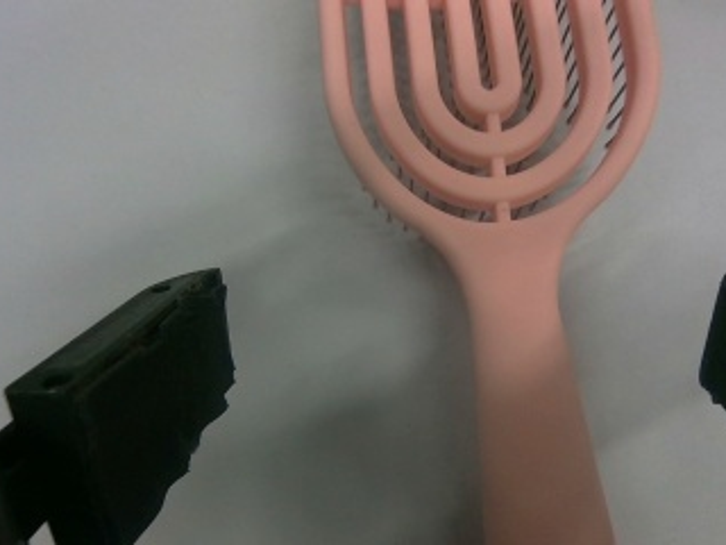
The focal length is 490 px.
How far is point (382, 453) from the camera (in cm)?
12.4
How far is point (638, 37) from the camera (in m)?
0.107
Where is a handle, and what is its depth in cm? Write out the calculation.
Position in the image: (545, 505)
Opposite edges: (478, 406), (579, 395)
Span in the image = √((579 − 478)² + (406 − 395)²) = 102 px
Real span ≈ 2.1 cm
Depth = focal length × real span ÷ span in the image = 490 × 2.1 ÷ 102 = 10.1 cm
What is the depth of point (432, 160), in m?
0.106
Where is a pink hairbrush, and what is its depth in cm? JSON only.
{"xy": [497, 82], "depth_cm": 10.9}
